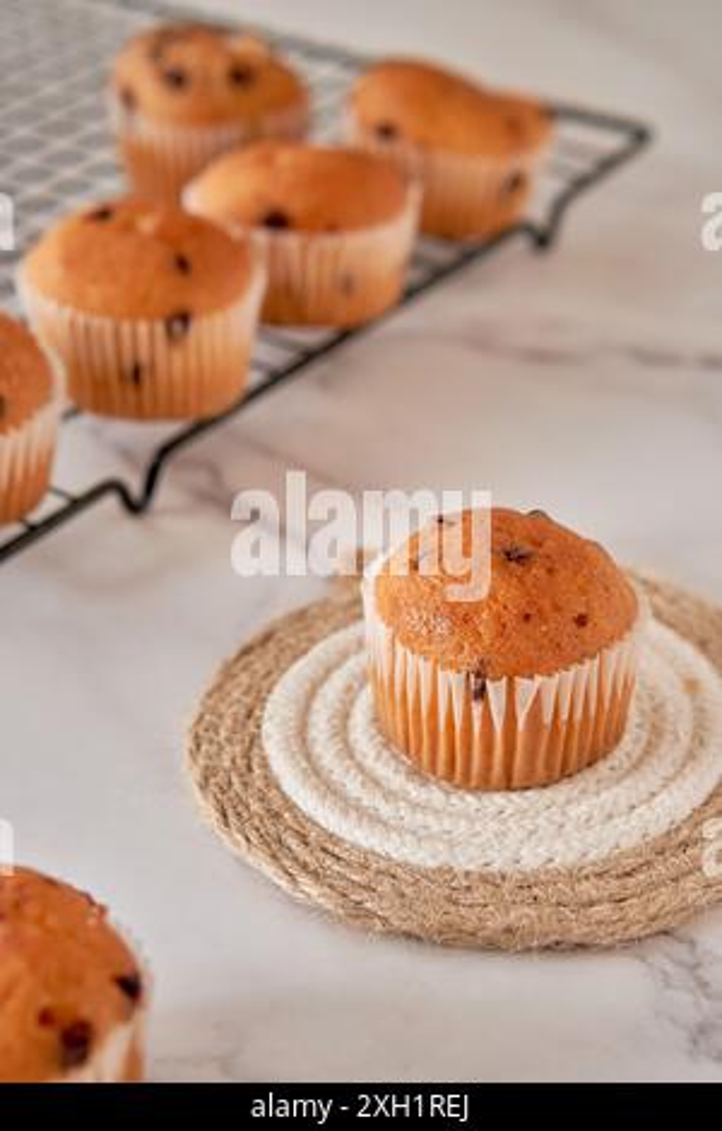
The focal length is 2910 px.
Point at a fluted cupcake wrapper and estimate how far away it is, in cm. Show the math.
Position in the image: (499, 711)
Endpoints: (374, 696), (624, 723)
Size in pixels = sqrt((624 - 374)^2 + (723 - 696)^2) = 251 px
Actual size ≈ 6.1 cm
Distance from the camera = focal length * actual size / size in pixels = 2910 * 6.1 / 251 = 70.7 cm
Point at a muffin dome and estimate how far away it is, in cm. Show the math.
Position in the image: (518, 605)
Endpoints: (376, 597), (636, 600)
Size in pixels = sqrt((636 - 376)^2 + (600 - 597)^2) = 260 px
Actual size ≈ 6.3 cm
Distance from the camera = focal length * actual size / size in pixels = 2910 * 6.3 / 260 = 70.5 cm
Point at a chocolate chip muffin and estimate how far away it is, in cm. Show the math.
Position in the image: (501, 648)
Endpoints: (417, 533), (586, 766)
Size in pixels = sqrt((586 - 417)^2 + (766 - 533)^2) = 288 px
Actual size ≈ 7.0 cm
Distance from the camera = focal length * actual size / size in pixels = 2910 * 7.0 / 288 = 70.7 cm
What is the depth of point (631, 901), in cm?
68.3
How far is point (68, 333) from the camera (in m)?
0.846
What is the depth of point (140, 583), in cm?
81.0
